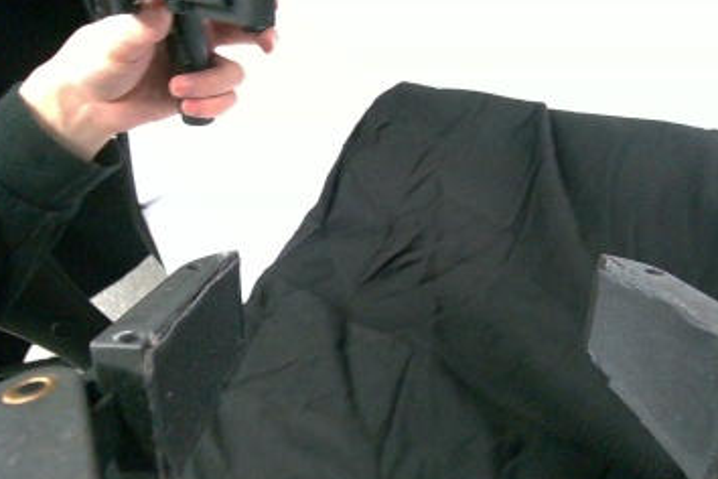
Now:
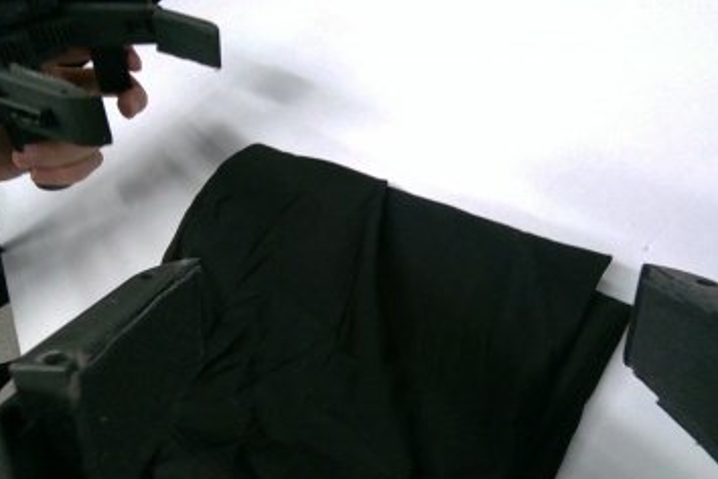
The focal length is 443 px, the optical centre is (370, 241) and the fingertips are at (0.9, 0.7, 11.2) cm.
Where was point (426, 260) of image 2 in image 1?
[604, 164]
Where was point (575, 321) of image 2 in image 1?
out of view
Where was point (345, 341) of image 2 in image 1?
[527, 236]
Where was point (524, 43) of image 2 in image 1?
out of view
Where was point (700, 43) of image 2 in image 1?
out of view
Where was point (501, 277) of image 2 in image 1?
[699, 164]
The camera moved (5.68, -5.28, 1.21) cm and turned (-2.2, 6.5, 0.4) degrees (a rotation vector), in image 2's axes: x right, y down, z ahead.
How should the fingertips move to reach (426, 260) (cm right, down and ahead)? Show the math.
In image 1: (604, 164)
Lens distortion: small
Corrected for the turn = (604, 164) rotated by (2.2, -6.5, -0.4) degrees = (544, 149)
Disparity in x = 544 - 426 = 118 px
Pixels from centre = 544 - 370 = 174 px
Depth = (focal length * move right - pixels from centre * move ahead) / disparity = (443 * 5.68 - 174 * 1.21) / 118 = (2516.24 - 210.54) / 118 = 2305.7 / 118 = 19.5 cm
Right of the camera = (x - centre x) * depth / focal length = (426 - 370) * 19.5 / 443 = 2.5 cm
Down from the camera = (y - centre y) * depth / focal length = (260 - 241) * 19.5 / 443 = 0.8 cm
From the fingertips = (right, down, depth) - fingertips = (2.5, 0.8, 19.5) - (0.9, 0.7, 11.2) = (1.6, 0.1, 8.3) cm
Between the fingers? no
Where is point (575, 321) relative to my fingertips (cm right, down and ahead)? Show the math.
In image 1: out of view, so can't triangulate
Estimated depth: about 15.1 cm
Right of the camera = (x - centre x) * depth / focal length = (575 - 370) * 15.1 / 443 = 7.0 cm
Down from the camera = (y - centre y) * depth / focal length = (321 - 241) * 15.1 / 443 = 2.7 cm
From the fingertips = (right, down, depth) - fingertips = (7.0, 2.7, 15.1) - (0.9, 0.7, 11.2) = (6.1, 2.0, 3.9) cm
Between the fingers? no
